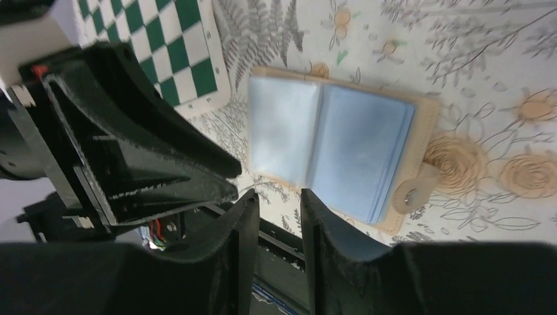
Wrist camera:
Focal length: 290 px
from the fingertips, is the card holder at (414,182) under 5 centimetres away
nope
